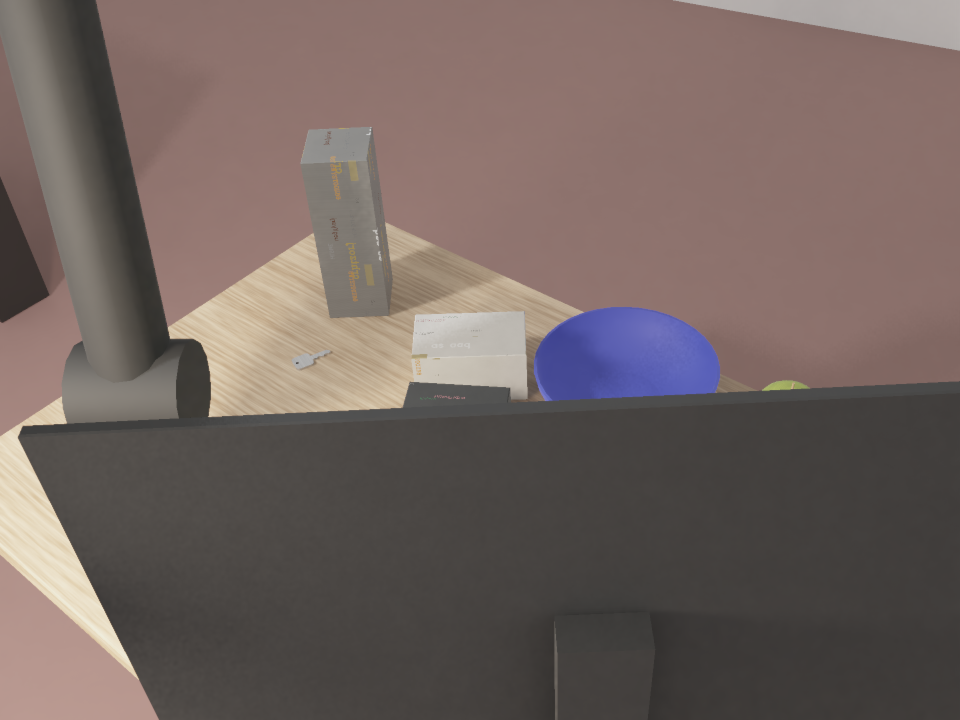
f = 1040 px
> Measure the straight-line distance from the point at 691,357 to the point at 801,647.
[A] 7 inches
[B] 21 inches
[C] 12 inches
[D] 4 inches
B
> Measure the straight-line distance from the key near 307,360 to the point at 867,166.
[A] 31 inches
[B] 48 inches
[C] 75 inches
C
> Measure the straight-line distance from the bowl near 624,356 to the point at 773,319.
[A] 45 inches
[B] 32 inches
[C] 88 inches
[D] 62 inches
A
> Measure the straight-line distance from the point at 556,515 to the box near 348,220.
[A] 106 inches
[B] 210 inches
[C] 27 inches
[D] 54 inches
C
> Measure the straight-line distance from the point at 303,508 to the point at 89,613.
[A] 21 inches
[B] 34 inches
A
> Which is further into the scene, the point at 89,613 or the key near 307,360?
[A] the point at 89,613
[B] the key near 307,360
B
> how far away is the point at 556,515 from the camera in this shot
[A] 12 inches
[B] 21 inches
B
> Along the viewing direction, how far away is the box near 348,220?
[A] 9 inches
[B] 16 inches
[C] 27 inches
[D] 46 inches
D
